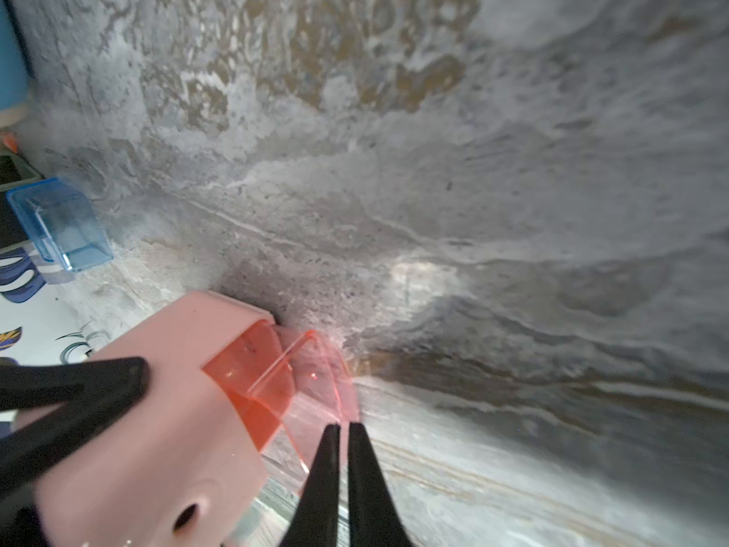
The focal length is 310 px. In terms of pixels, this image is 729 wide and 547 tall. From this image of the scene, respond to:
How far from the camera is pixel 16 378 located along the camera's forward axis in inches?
3.55

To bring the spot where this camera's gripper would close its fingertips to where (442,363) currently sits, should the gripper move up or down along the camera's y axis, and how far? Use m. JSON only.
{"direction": "up", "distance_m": 0.025}

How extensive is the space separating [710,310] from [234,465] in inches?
4.86

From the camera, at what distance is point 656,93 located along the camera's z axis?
4.6cm

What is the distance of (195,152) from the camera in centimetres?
10.9

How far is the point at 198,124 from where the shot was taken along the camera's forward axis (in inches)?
3.97

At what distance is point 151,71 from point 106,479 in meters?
0.119

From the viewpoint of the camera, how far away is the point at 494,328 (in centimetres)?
7.6

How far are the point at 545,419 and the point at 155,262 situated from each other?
198 mm

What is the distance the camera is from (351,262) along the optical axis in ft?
0.300

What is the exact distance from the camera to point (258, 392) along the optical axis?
0.113 meters

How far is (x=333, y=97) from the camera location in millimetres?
71

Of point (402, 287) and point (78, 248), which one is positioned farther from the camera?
point (78, 248)

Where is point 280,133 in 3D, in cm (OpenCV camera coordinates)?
(-2.4, -3.7, 8.4)

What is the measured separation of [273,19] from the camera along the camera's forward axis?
7.1 centimetres

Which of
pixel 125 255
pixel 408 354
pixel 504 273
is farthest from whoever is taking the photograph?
pixel 125 255

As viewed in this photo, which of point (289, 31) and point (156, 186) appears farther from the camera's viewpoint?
point (156, 186)

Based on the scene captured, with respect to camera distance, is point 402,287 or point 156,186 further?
point 156,186

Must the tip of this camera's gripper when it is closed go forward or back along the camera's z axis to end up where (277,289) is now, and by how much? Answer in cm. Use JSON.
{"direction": "forward", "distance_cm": 2.2}

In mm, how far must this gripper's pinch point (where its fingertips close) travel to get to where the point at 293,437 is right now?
89

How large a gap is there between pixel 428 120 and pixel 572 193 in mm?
29

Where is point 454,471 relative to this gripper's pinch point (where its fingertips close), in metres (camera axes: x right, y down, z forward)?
(0.035, 0.014, 0.012)

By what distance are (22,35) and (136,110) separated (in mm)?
104

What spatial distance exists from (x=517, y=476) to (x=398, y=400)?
0.127ft

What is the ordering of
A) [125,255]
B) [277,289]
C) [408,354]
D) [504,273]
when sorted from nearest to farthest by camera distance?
[504,273] < [408,354] < [277,289] < [125,255]

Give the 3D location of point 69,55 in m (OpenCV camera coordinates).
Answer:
(-0.132, -0.091, 0.127)

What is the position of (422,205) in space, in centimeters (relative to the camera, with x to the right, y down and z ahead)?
(1.3, -1.5, 7.2)
